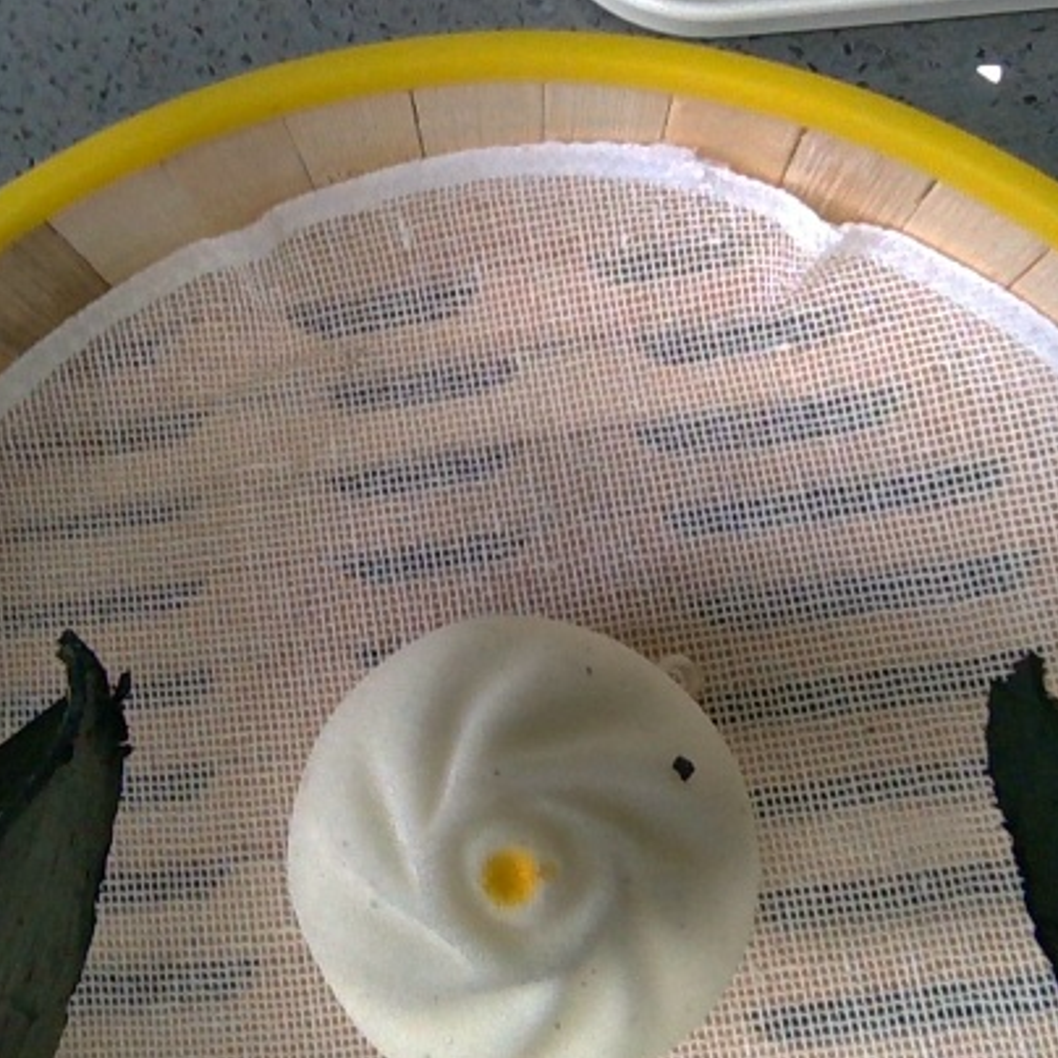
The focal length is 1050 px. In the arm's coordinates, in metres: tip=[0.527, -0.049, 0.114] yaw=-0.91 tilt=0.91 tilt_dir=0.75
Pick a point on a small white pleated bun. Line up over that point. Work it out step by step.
Small white pleated bun: pixel (514, 891)
Going straight down, the gripper lands at: (540, 742)
Gap right in the picture ≈ -0.003 m
Gap up in the picture ≈ -0.015 m
Picture right, in the arm's axes = (cos(yaw), sin(yaw)) = (cos(-0.91), sin(-0.91)) = (0.614, -0.790)
Picture up, in the arm's axes = (-sin(yaw), cos(yaw)) = (0.790, 0.614)
Move = gap right · picture right + gap up · picture up = -0.003 · (0.614, -0.790) + (-0.015) · (0.790, 0.614) = (-0.014, -0.007) m
Goal = tip + move = (0.527, -0.049) + (-0.014, -0.007) = (0.513, -0.056) m
Distance to move = √((-0.014)² + (-0.007)²) = 0.016 m
Lined up already (within 0.02 m)? 0.016 < 0.02, so yes
